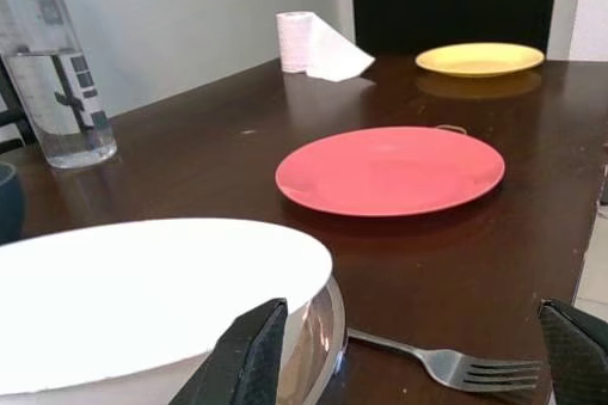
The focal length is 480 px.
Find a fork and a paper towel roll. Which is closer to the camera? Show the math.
Fork: at (455, 362), depth ≈ 24.2 cm
Paper towel roll: at (318, 44), depth ≈ 82.7 cm
Compare the depths: 24.2 < 82.7
Answer: fork
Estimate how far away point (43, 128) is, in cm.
51.7
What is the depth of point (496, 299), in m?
0.287
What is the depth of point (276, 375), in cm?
9.6
